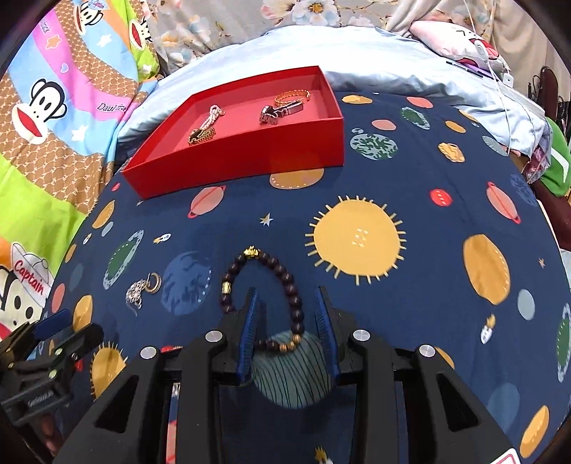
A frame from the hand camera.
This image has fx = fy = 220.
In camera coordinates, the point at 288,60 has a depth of 38.6 cm.
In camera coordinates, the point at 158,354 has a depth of 6.3 cm.
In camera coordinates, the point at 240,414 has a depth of 9.7 cm.
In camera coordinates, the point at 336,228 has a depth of 15.4 cm.
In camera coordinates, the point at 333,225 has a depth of 15.6 cm.
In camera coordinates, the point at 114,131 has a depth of 38.2 cm.
